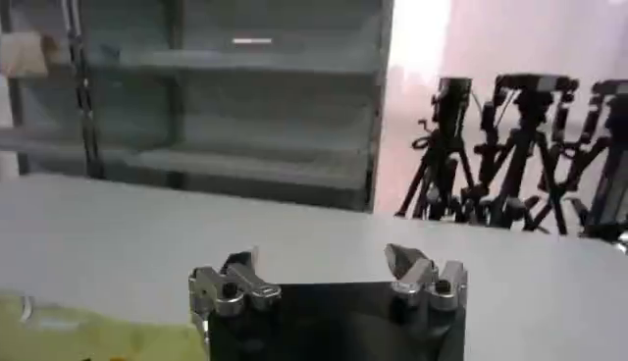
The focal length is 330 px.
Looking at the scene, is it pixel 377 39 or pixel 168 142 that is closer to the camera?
pixel 377 39

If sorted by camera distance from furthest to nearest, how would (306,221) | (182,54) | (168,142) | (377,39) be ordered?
(168,142) > (377,39) > (182,54) > (306,221)

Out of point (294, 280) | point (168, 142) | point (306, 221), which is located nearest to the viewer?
point (294, 280)

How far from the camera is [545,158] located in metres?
1.091

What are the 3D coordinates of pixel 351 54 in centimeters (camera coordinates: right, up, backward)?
(13.8, 53.8, -132.1)

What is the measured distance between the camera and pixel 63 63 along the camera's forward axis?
1.221 m

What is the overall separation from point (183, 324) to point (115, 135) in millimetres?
1109

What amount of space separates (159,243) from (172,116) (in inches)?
46.56

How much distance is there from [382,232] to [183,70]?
4.283 feet

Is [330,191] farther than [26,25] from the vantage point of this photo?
No

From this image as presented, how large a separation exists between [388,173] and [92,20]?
1.201 m

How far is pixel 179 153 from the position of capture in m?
1.305

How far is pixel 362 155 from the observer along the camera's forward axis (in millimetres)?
1369

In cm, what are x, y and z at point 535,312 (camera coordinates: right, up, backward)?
(24.1, -13.9, -35.6)

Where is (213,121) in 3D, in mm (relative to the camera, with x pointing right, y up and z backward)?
(-480, 300, -1489)

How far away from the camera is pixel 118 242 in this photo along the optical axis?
46.4 cm

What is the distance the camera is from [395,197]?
1434 mm

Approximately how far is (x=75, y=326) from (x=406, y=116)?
51.23 inches

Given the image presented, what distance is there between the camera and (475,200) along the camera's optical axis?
111.5 centimetres

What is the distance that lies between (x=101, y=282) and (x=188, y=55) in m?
0.898

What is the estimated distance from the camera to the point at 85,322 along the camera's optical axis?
0.312 meters

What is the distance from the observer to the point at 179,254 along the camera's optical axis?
0.441 metres

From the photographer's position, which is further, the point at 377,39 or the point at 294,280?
the point at 377,39
